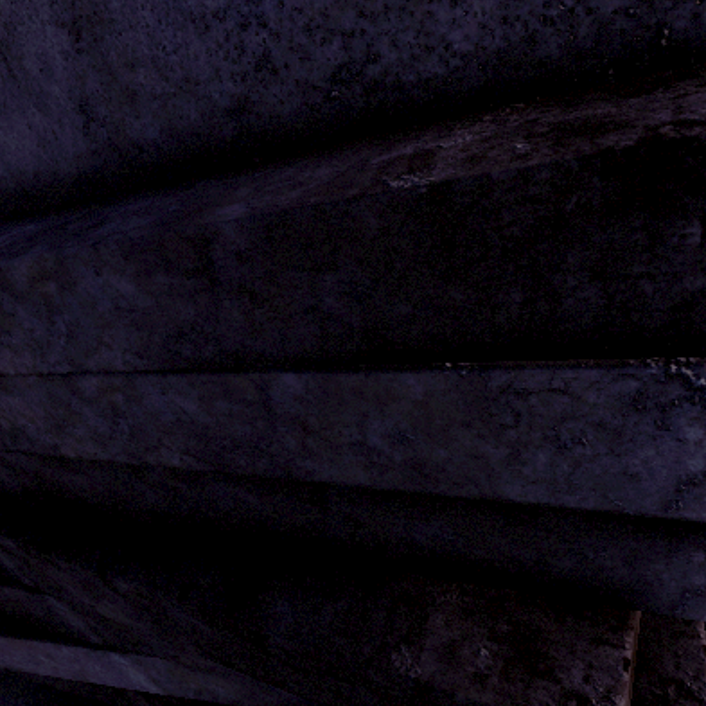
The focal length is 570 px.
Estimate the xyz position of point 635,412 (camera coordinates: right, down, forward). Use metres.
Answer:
(0.41, 0.09, 0.90)

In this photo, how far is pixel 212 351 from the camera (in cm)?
115

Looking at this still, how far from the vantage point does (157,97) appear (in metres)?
1.39

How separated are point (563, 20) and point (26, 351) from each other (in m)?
1.31

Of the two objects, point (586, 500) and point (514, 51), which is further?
point (514, 51)

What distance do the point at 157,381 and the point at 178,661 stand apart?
1.27 m

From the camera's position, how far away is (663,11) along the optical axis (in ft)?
3.25

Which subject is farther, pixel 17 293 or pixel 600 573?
pixel 17 293

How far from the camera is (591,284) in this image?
0.84 metres

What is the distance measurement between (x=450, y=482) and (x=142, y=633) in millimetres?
1428

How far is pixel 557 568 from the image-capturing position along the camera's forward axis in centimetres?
118

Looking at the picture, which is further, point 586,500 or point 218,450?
point 218,450

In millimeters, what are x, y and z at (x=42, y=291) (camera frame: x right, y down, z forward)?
(-688, -130, 1224)

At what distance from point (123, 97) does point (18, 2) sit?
32 centimetres

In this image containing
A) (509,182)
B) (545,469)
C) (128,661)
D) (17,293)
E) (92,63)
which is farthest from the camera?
(128,661)

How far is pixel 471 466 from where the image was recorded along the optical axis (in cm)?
107

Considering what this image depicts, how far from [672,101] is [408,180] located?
1.19ft

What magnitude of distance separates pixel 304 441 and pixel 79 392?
0.62 m

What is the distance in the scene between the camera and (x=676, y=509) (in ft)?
3.17

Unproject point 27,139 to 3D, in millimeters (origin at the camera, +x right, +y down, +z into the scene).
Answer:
(-920, -594, 1603)

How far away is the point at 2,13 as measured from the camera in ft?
4.64

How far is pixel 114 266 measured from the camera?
1.11 m

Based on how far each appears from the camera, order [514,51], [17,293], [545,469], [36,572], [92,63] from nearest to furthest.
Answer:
[545,469]
[514,51]
[17,293]
[92,63]
[36,572]
